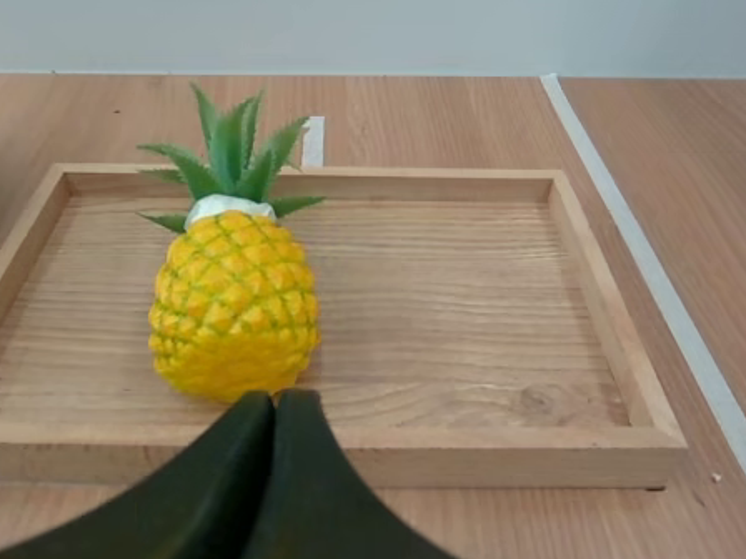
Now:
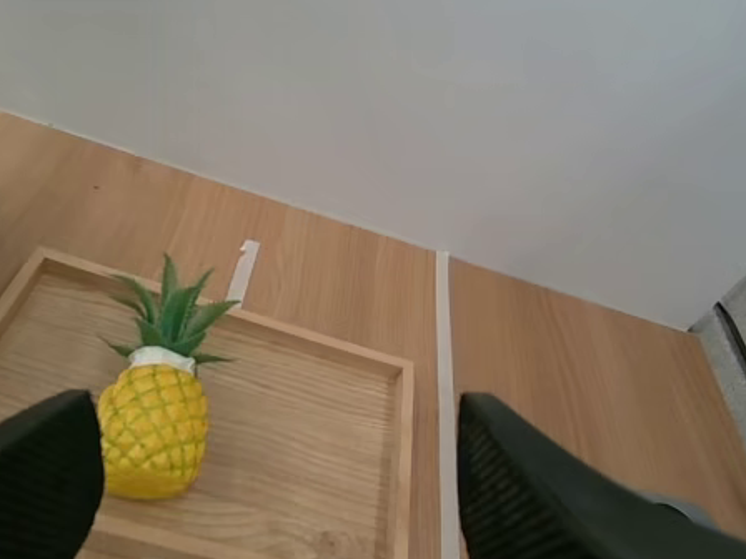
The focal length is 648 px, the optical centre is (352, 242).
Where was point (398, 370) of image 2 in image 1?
[547, 184]
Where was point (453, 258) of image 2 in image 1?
[563, 78]
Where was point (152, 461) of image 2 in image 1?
[243, 322]
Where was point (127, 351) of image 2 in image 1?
[181, 222]
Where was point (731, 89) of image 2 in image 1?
out of view
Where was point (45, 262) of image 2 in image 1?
[66, 177]
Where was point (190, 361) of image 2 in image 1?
[266, 208]
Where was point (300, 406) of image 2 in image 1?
[434, 257]
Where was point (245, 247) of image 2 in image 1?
[308, 123]
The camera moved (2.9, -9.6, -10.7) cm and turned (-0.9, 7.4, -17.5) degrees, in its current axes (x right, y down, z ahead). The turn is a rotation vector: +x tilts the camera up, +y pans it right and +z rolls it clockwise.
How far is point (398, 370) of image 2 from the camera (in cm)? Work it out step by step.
In image 1: (547, 184)
Lens distortion: small
Corrected for the turn = (547, 184) rotated by (0.9, -7.4, 17.5) degrees = (470, 223)
Parallax in y = 223 - 370 = -147 px
Pixels from centre = 223 - 242 = -19 px
Depth = (focal length * move down - pixels from centre * move ahead) / parallax = (648 * (-9.6) - (-19) * (-10.7)) / (-147) = (-6220.8 - 203.3) / (-147) = -6424.1 / (-147) = 43.7 cm
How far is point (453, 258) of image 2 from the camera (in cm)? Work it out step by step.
In image 1: (563, 78)
Lens distortion: small
Corrected for the turn = (563, 78) rotated by (0.9, -7.4, 17.5) degrees = (515, 130)
Parallax in y = 130 - 258 = -128 px
Pixels from centre = 130 - 242 = -112 px
Depth = (focal length * move down - pixels from centre * move ahead) / parallax = (648 * (-9.6) - (-112) * (-10.7)) / (-128) = (-6220.8 - 1198.4) / (-128) = -7419.2 / (-128) = 58.0 cm
